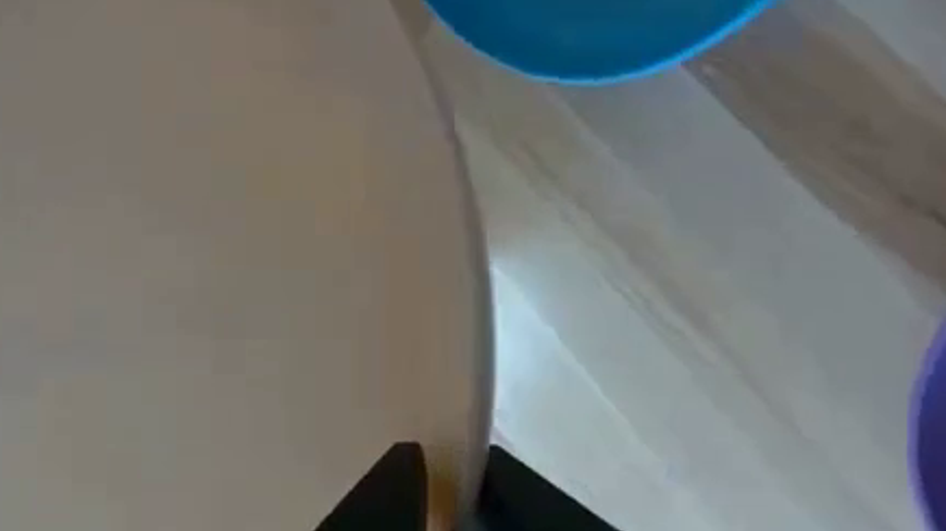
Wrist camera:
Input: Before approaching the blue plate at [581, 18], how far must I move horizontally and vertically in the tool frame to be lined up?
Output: right by 2.3 in and up by 3.3 in
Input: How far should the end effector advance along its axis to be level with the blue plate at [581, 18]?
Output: 7.1 in
